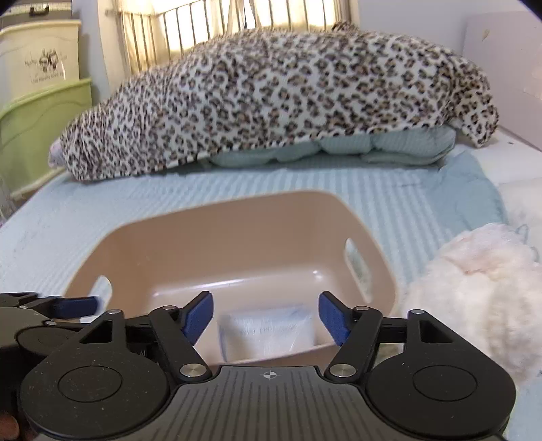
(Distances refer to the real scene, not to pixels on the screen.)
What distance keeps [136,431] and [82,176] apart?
3.229 ft

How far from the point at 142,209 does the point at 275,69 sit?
45.1 cm

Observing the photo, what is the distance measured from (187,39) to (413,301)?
214.2 cm

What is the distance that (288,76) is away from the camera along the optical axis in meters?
0.483

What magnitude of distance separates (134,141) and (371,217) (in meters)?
0.666

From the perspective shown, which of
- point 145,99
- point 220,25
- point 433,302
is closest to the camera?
point 433,302

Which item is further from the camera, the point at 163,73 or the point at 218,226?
the point at 163,73

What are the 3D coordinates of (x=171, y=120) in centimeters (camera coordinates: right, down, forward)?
(-26.1, -30.9, 57.9)

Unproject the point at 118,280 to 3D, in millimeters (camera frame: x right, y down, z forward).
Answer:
(-198, 55, 285)

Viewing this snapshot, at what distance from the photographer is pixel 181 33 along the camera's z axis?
1.386 meters

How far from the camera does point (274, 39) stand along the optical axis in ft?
1.722

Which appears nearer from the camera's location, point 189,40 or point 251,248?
point 251,248

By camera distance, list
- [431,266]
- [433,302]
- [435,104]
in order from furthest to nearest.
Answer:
1. [435,104]
2. [431,266]
3. [433,302]

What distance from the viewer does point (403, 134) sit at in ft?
1.646

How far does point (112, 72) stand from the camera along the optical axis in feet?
3.614

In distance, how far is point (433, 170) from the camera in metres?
0.546

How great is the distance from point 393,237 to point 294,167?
1.103 ft

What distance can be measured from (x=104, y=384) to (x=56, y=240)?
0.661 metres

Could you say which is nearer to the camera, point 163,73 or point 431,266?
point 431,266

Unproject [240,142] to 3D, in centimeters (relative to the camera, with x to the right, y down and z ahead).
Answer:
(-7.4, -23.5, 59.3)

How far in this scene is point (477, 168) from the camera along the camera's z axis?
428 mm

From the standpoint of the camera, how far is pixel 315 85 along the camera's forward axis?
0.484 metres

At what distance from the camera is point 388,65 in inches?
16.84
